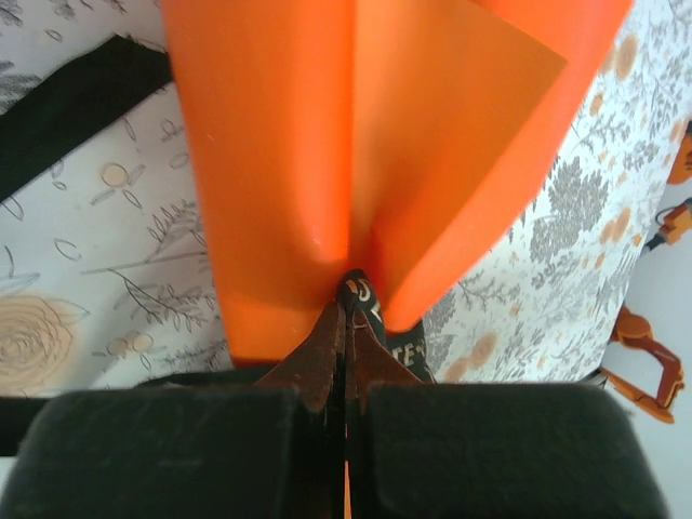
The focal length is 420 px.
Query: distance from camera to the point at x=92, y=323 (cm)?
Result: roughly 17.9 cm
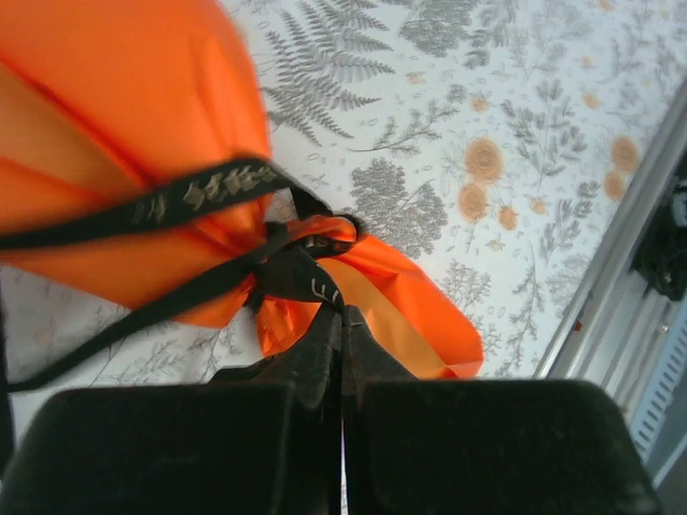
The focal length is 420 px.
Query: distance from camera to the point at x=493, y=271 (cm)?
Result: roughly 36.4 cm
